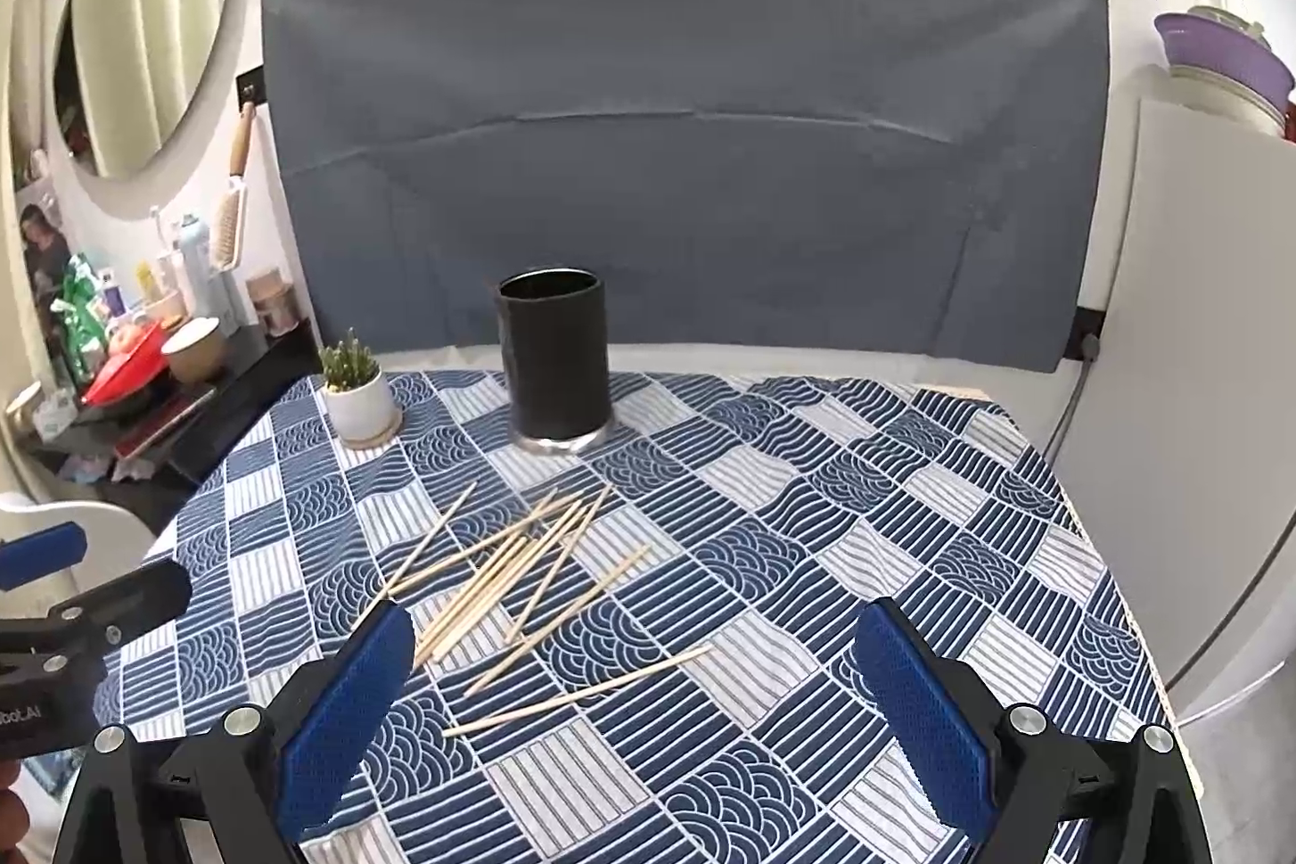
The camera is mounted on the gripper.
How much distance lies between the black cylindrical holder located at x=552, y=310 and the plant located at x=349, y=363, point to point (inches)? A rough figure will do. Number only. 10
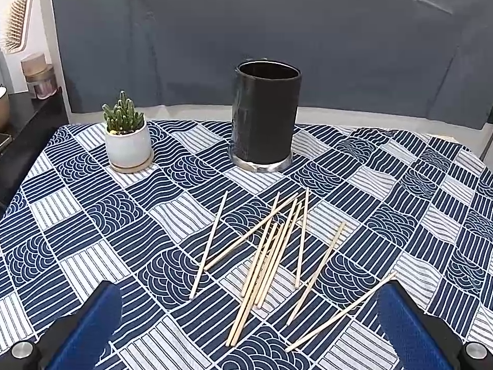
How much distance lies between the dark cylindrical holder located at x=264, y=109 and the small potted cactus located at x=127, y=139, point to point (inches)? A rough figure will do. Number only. 8
